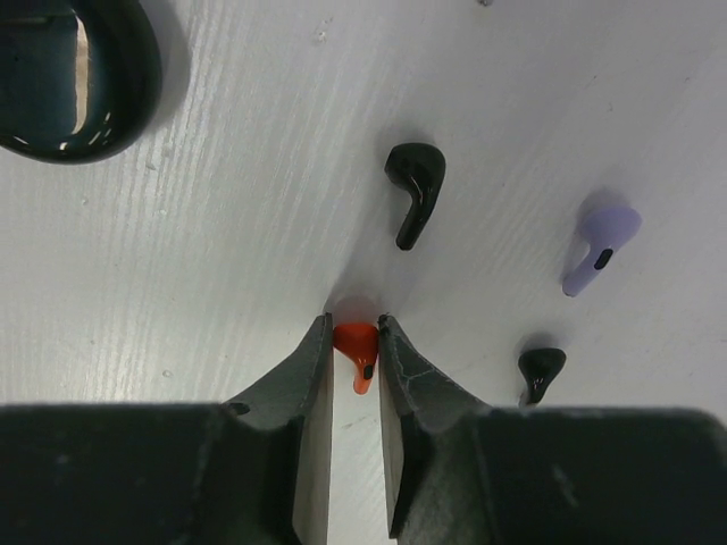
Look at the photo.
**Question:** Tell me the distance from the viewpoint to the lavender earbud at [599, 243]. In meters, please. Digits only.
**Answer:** 0.132

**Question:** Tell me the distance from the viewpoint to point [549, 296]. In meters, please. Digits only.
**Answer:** 0.152

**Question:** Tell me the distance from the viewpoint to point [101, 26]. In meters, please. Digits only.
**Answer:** 0.090

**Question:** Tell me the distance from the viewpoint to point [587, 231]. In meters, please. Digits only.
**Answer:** 0.136

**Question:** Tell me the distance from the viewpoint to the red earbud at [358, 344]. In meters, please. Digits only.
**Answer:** 0.145

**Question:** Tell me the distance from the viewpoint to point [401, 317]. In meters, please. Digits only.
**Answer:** 0.153

